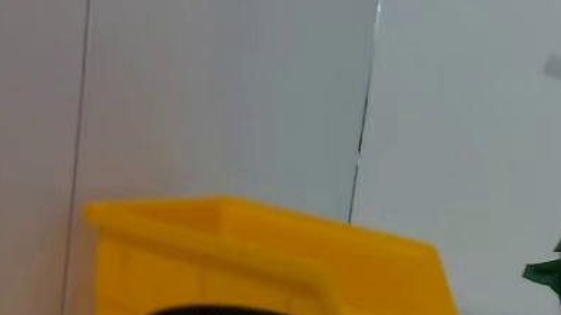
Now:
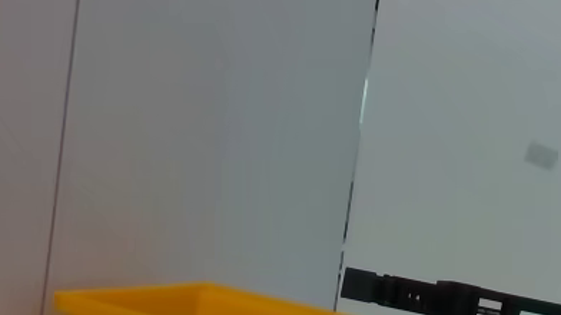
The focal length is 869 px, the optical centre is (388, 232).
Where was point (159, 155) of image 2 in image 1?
[180, 66]
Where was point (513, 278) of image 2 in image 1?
[529, 193]
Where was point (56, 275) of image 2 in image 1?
[83, 187]
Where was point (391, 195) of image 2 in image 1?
[408, 108]
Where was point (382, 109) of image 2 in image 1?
[399, 19]
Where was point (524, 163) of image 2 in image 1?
[544, 77]
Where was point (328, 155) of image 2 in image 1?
[345, 67]
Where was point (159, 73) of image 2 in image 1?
out of view
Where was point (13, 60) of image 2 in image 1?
out of view
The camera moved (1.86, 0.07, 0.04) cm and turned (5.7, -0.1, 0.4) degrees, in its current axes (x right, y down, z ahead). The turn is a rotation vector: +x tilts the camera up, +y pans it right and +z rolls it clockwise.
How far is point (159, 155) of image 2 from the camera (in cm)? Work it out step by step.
Match in image 1: (180, 66)
Lens distortion: small
Without the rotation = (180, 66) rotated by (-5.7, 0.1, -0.4) degrees = (184, 156)
Disparity in x = 184 - 159 = 25 px
Pixels from centre = 184 - 388 = -204 px
Depth = (focal length · move right - pixels from centre · move ahead) / disparity = (869 · 1.86 - (-204) · 0.04) / 25 = (1616.34 - (-8.16)) / 25 = 1624.5 / 25 = 65.0 cm
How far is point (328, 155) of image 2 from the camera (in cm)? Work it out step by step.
Match in image 1: (345, 67)
Lens distortion: small
Without the rotation = (345, 67) rotated by (-5.7, 0.1, -0.4) degrees = (346, 155)
Disparity in x = 346 - 328 = 18 px
Pixels from centre = 346 - 388 = -42 px
Depth = (focal length · move right - pixels from centre · move ahead) / disparity = (869 · 1.86 - (-42) · 0.04) / 18 = (1616.34 - (-1.68)) / 18 = 1618.02 / 18 = 89.9 cm
